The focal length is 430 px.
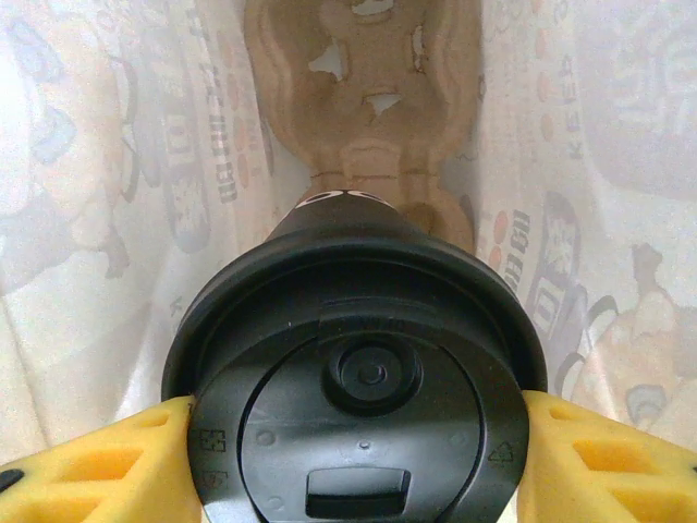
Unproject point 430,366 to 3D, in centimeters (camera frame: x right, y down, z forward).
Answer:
(1.4, 1.8, 7.4)

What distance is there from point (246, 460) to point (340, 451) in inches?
0.68

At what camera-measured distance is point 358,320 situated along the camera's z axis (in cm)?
6.8

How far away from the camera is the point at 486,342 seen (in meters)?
0.07

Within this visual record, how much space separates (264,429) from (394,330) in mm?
30

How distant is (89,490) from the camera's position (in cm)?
5.9

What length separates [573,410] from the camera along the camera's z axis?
8.0 cm

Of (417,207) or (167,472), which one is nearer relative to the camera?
(167,472)

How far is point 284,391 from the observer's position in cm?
7.4

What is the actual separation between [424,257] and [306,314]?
0.02 metres

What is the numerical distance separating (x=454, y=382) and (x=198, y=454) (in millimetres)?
45

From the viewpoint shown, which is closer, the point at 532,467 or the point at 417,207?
the point at 532,467

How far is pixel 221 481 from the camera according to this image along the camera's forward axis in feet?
0.26

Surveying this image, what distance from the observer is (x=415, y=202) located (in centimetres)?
21.5

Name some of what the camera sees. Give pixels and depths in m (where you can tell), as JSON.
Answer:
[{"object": "takeout coffee", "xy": [365, 376], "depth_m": 0.074}, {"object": "brown cardboard carrier", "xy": [365, 98]}]

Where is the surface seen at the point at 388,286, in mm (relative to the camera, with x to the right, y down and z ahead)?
(7, 4, 75)

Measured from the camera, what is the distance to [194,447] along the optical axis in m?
0.07
